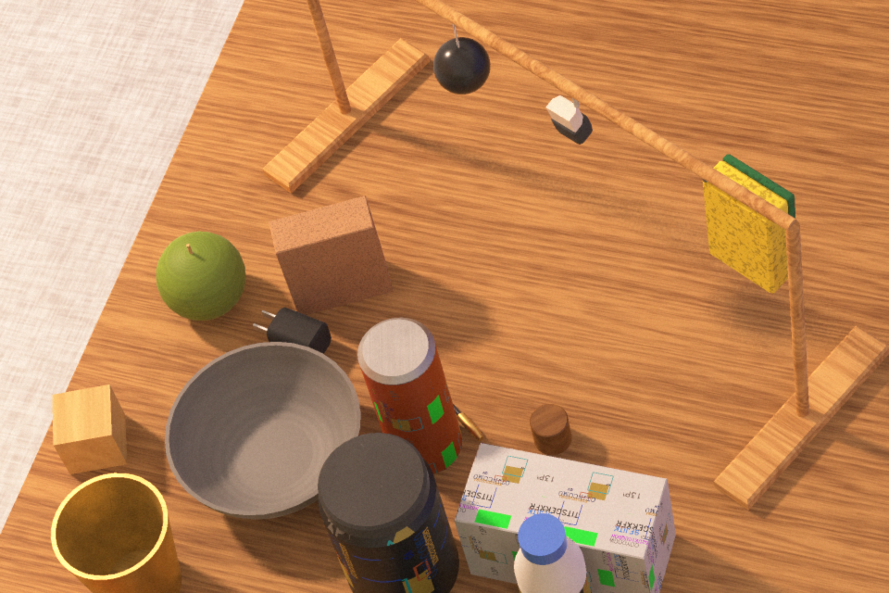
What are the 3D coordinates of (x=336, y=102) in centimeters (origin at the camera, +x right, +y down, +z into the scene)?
(-8.5, -15.3, 190.9)

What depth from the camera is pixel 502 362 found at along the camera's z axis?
1.768 m

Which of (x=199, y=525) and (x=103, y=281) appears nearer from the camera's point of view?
(x=199, y=525)

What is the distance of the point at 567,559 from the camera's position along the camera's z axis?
5.063ft

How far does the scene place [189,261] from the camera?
70.26 inches

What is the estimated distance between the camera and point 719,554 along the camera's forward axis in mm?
1657

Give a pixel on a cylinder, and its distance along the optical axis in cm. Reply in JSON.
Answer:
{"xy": [550, 429], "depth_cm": 170.0}

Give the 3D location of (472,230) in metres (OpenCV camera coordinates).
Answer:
(0.021, -0.050, 1.837)

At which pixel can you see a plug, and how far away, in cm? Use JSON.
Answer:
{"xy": [296, 330], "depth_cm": 177.8}

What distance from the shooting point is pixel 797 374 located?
1.646 metres

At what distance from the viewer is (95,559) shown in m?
1.699

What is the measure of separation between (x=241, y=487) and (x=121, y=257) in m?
1.071

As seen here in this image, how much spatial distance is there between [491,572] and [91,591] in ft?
0.901

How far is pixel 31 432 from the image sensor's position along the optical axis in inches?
104.60

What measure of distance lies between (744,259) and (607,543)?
0.674 feet

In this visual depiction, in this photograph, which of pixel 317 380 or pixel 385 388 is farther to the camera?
pixel 317 380

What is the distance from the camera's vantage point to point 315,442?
5.742 feet

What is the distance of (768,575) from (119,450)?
0.473m

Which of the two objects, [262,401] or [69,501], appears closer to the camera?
[69,501]
